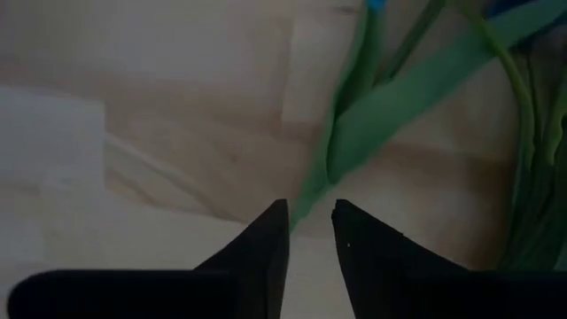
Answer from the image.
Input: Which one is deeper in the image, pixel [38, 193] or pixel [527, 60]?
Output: Pixel [38, 193].
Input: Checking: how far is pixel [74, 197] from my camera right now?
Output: 0.142 m.
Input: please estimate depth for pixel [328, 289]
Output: 0.141 m.
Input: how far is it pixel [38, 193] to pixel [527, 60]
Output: 0.223 m.
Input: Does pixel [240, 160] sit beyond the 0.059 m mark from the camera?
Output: Yep.
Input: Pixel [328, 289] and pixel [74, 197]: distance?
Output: 0.134 m.
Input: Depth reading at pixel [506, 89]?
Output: 0.108 m.
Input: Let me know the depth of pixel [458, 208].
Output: 0.123 m.
